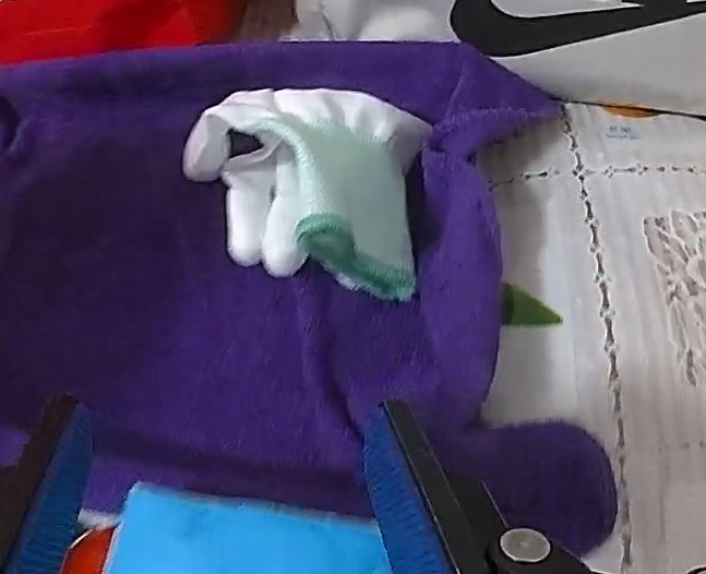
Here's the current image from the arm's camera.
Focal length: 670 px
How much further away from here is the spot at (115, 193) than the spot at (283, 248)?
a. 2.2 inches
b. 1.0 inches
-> a
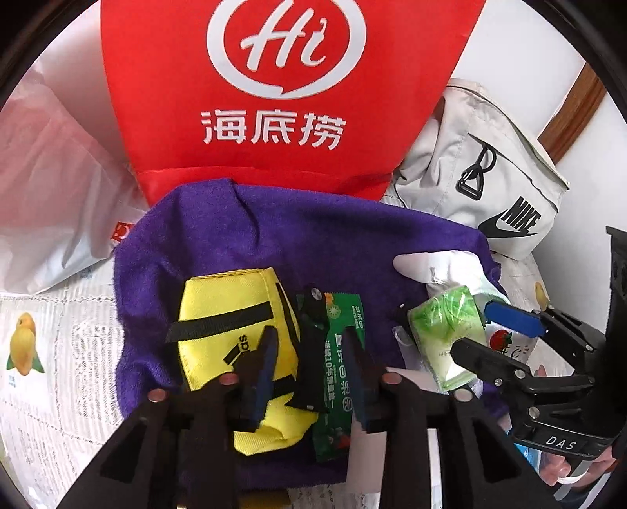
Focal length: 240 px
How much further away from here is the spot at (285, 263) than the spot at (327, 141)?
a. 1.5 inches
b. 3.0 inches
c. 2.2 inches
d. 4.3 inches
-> a
